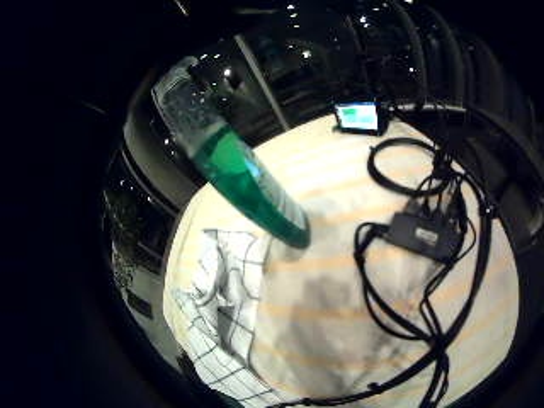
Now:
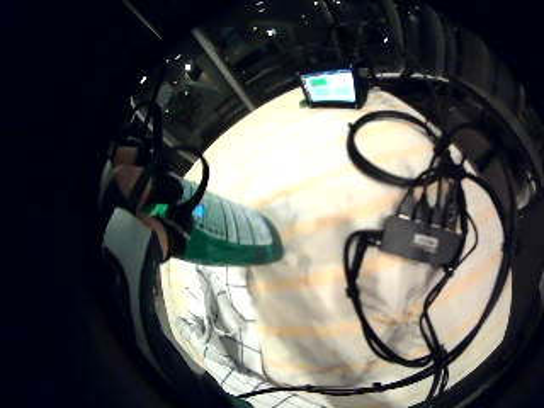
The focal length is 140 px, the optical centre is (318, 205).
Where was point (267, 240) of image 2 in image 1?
[301, 225]
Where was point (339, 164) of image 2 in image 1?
[359, 176]
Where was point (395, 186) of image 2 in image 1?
[402, 194]
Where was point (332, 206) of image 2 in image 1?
[353, 208]
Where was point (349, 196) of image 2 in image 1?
[366, 200]
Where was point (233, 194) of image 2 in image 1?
hidden
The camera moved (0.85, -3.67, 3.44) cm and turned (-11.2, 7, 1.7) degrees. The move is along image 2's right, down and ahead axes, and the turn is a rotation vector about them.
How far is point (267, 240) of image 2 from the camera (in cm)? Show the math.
Match in image 1: (301, 225)
Lens distortion: small
With the camera's turn undone = (301, 225) rotated by (11.2, -7, -1.7) degrees = (284, 198)
Parallax in y = 198 - 240 = -42 px
Pixels from centre = 198 - 205 = -7 px
Depth = (focal length · move down - pixels from centre · move ahead) / parallax = (140 · (-3.67) - (-7) · 3.44) / (-42) = (-513.8 - (-24.08)) / (-42) = -489.72 / (-42) = 11.7 cm
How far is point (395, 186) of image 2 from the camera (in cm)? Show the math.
Match in image 1: (402, 194)
Lens distortion: too large to triangulate
Depth by eye ≈ 15.4 cm
